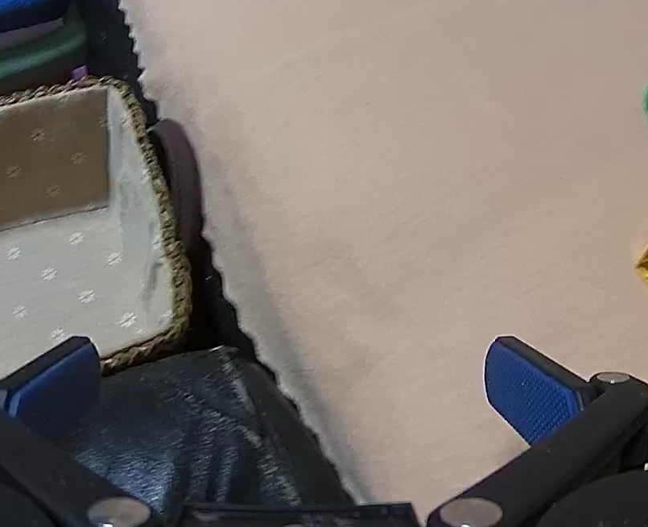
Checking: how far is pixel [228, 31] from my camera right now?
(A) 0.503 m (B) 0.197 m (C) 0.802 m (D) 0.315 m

(D) 0.315 m

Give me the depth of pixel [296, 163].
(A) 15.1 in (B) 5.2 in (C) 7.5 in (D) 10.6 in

(D) 10.6 in

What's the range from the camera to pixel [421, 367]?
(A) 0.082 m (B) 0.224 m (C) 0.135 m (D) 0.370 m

(B) 0.224 m

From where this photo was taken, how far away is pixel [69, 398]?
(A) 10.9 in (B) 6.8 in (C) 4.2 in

(C) 4.2 in

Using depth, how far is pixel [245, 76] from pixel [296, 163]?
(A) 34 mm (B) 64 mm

(B) 64 mm

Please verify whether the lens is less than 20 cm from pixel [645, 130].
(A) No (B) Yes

(A) No

